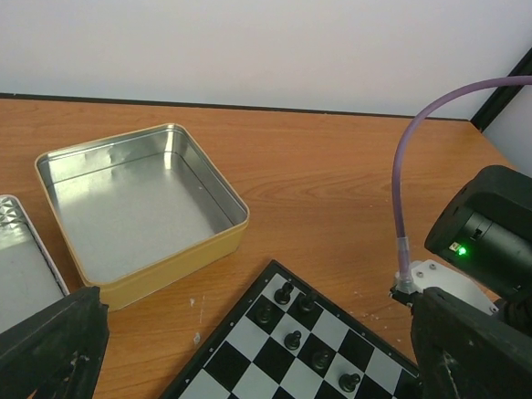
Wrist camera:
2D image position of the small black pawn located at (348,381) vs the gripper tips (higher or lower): lower
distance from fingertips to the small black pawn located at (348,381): 0.298 metres
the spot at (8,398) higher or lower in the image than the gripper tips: lower
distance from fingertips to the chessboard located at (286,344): 0.032 metres
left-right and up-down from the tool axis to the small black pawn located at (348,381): 0.085 metres right / 0.241 metres down
